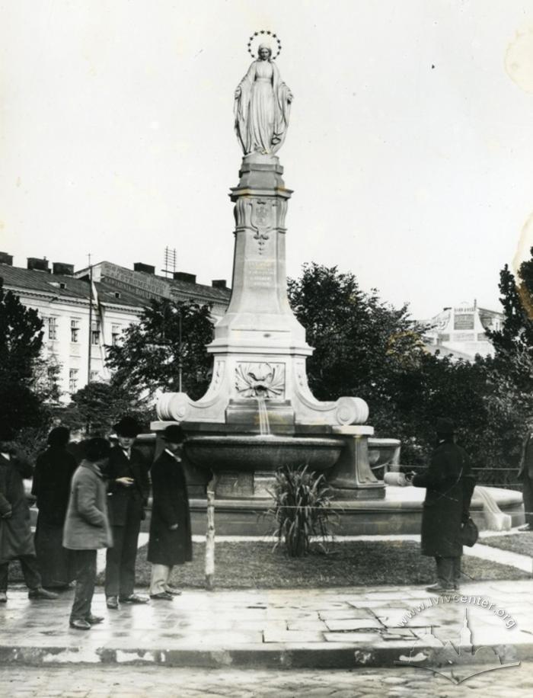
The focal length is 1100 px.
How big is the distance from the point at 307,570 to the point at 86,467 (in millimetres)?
3488

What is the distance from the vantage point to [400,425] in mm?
53156

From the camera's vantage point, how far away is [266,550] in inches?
515

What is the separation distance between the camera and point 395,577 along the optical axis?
37.2ft

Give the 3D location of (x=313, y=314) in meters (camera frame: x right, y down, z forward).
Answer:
(2.10, -1.55, 49.31)

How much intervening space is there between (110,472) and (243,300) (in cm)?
875

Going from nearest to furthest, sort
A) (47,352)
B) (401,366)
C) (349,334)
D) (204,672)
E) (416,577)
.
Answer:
(204,672)
(416,577)
(349,334)
(401,366)
(47,352)

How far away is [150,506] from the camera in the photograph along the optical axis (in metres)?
16.1

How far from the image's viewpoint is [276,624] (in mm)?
8898

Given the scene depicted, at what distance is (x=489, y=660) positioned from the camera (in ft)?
26.5

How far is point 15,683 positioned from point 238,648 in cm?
160

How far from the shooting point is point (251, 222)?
18.6m

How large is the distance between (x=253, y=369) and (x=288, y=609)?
857 centimetres

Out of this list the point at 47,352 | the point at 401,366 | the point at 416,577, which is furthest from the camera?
the point at 47,352

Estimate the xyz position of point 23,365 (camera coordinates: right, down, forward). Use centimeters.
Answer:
(-1050, 71, 4769)

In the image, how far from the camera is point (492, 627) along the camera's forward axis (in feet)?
28.9

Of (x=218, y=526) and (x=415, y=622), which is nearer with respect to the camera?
(x=415, y=622)

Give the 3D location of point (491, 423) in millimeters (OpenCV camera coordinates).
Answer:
(9381, 3095, 45938)

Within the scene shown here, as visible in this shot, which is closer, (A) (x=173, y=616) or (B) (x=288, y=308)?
(A) (x=173, y=616)

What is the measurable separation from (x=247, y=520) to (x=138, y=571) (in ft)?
10.6

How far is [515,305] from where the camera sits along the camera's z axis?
46.4 m

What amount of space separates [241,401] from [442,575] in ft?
24.6
